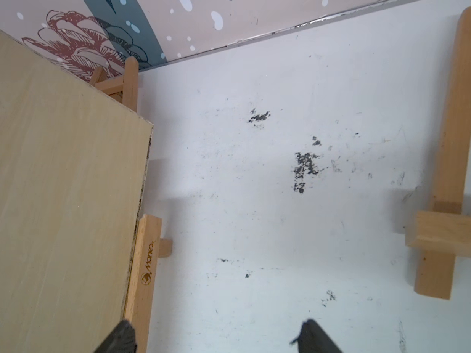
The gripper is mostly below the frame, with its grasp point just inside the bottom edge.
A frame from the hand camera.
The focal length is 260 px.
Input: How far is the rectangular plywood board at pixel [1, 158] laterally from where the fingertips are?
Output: left by 0.168 metres
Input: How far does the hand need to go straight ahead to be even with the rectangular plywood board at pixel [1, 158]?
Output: 0.123 metres
